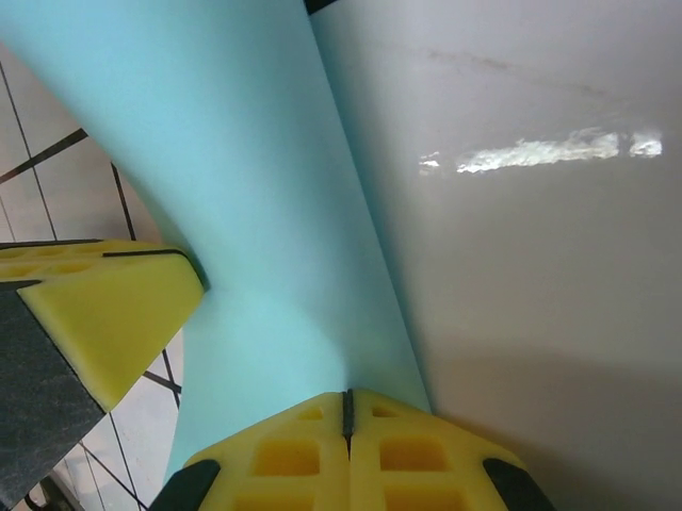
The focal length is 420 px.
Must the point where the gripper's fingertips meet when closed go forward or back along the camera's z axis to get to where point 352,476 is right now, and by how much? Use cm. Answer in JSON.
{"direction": "back", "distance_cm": 3.4}

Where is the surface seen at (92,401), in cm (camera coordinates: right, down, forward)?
(-5.9, 3.4, 10.0)

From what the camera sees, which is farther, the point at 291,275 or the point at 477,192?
the point at 291,275

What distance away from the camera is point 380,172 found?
7.3 cm

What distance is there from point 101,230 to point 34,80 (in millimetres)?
71

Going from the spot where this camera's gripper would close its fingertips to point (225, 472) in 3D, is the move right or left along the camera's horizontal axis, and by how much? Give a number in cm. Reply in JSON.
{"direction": "left", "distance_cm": 1.9}

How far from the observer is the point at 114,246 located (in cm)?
12.6

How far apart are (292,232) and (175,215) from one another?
1.95 inches

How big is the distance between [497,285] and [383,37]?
43 mm

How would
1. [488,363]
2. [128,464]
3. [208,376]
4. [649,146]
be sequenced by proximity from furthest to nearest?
1. [128,464]
2. [208,376]
3. [488,363]
4. [649,146]

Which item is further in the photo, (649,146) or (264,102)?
(264,102)

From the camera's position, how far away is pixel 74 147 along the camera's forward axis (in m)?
0.165

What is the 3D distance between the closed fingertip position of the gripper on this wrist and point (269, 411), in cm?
3.5

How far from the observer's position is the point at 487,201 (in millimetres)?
62

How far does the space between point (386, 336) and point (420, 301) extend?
0.010 metres

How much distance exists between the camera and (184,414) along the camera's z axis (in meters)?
0.162

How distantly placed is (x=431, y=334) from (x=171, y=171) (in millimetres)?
74

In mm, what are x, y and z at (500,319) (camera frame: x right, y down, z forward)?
(25, 9, 66)

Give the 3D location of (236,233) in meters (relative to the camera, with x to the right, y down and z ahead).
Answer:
(-0.024, -0.006, 0.097)

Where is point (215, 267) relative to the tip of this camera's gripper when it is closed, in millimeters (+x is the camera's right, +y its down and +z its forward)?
(-36, -32, 21)

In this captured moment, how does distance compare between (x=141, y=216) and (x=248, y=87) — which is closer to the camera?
(x=248, y=87)

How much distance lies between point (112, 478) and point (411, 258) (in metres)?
0.306

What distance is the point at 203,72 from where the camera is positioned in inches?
3.12

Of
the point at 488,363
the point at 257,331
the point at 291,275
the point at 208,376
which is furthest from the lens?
the point at 208,376

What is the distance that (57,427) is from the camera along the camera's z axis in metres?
0.099

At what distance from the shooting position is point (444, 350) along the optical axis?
74mm

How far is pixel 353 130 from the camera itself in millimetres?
74
